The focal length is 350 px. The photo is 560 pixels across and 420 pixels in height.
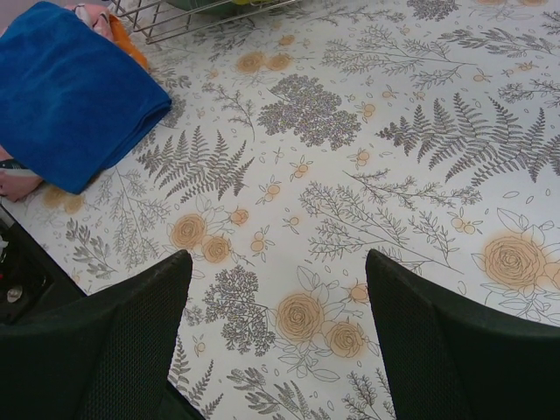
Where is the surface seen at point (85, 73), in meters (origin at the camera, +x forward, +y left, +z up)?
(0.413, 0.237, 0.170)

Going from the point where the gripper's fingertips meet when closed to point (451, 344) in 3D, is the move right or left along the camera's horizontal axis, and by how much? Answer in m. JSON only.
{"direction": "right", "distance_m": 0.039}

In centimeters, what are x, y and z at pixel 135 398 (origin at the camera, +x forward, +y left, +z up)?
(9.3, 4.0, -5.1)

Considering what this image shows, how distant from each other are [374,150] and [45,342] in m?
0.319

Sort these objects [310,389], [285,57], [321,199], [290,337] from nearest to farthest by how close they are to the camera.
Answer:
[310,389] → [290,337] → [321,199] → [285,57]

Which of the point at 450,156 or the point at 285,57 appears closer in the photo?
the point at 450,156

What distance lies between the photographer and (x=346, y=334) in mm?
271

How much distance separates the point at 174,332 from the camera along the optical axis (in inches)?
5.00

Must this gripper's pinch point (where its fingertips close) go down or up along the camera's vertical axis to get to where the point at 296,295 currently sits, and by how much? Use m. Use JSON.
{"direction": "down", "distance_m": 0.051}

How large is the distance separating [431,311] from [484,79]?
0.339 metres

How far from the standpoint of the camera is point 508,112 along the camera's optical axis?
313 mm

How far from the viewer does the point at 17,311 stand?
0.365m

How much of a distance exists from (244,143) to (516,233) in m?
0.272

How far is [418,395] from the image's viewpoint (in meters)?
0.092

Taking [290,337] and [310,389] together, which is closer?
[310,389]

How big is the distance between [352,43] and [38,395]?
0.438m

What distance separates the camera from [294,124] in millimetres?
378

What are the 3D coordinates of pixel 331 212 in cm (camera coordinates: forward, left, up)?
(32.0, -4.7, 0.2)

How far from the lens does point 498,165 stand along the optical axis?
0.295 m

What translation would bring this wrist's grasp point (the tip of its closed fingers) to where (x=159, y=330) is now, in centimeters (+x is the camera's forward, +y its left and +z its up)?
(-3.7, 3.8, -1.9)

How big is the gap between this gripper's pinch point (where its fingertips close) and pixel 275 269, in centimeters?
16.5

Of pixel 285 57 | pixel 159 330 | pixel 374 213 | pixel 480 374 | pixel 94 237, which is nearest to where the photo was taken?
pixel 480 374

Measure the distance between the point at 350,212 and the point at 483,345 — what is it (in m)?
0.255

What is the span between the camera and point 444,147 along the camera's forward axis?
31.6 cm

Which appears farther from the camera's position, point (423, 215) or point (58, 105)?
point (58, 105)

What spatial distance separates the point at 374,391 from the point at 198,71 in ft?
1.407

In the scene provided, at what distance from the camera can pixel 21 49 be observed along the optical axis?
1.465ft
